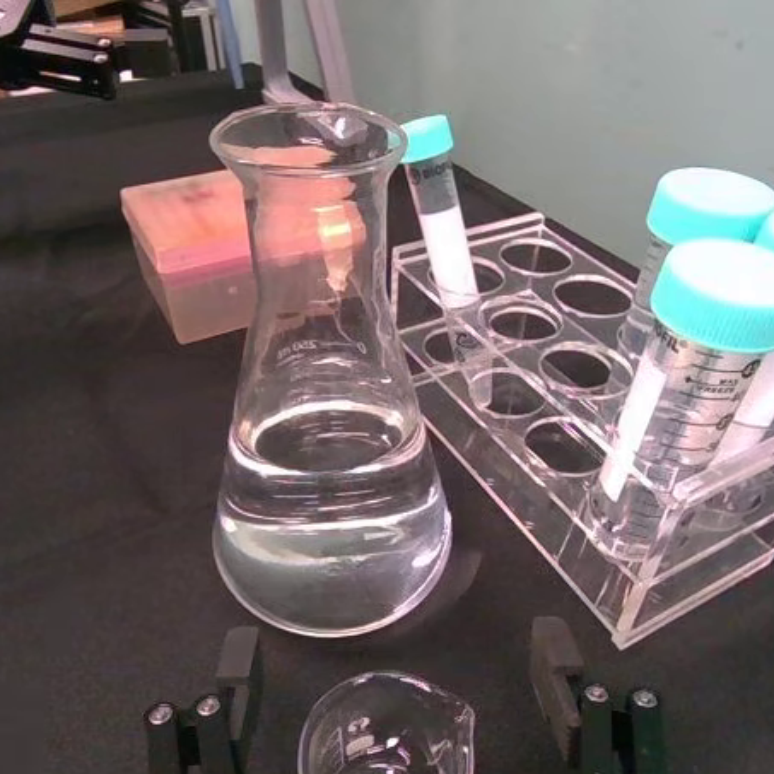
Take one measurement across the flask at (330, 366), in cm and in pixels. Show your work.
Actual size ~ 15.7 cm
Edges: (328, 104), (333, 636)
Size in the image = sqrt((333 - 328)**2 + (636 - 104)**2) = 532 px
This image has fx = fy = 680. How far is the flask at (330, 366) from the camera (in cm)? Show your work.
Depth = focal length * actual size / size in the image = 680 * 15.7 / 532 = 20.1 cm
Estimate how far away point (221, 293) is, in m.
0.336
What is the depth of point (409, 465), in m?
0.199
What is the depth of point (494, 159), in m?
0.873
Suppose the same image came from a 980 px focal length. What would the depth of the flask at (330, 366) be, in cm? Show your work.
Depth = focal length * actual size / size in the image = 980 * 15.7 / 532 = 28.9 cm
